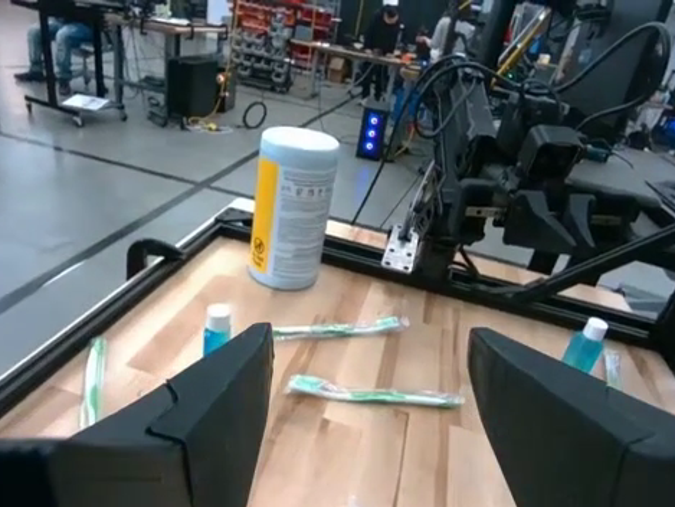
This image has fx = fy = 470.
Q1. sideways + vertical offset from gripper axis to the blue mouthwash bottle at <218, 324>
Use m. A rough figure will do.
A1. left by 0.12; down by 0.16

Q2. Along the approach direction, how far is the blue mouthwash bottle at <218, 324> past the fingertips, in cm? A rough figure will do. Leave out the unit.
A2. 32

